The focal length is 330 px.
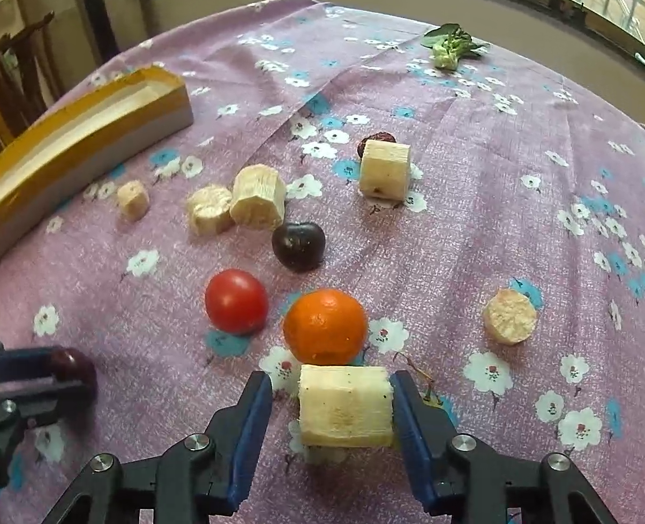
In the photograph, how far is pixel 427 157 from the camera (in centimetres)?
23.6

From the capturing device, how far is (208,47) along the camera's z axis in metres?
0.443

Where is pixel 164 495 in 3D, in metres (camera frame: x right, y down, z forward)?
(-0.035, 0.050, 0.052)

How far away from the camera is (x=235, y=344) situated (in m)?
0.153

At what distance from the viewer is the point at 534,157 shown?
0.247 metres

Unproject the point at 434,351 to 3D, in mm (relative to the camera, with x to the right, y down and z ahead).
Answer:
(55, 43, 149)

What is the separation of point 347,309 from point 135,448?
0.122 metres

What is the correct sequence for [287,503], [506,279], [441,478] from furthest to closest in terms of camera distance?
1. [506,279]
2. [287,503]
3. [441,478]

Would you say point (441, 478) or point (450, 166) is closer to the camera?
point (441, 478)

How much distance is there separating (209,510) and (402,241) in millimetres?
165

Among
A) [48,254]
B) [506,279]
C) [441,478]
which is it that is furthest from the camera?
[48,254]

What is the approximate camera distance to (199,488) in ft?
0.193

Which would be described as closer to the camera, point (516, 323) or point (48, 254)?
point (516, 323)

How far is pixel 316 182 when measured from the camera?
0.216 m

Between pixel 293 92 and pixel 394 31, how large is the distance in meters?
0.328

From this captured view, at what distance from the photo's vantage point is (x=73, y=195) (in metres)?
0.230

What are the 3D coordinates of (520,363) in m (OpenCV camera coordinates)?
(0.103, 0.050, 0.143)

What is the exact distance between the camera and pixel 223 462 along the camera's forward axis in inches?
2.68

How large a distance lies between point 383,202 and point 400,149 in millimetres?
37

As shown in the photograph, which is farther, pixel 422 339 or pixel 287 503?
pixel 422 339

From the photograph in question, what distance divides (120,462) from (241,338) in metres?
0.091

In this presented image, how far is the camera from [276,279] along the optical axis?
0.575 feet

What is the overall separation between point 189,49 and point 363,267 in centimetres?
51.7
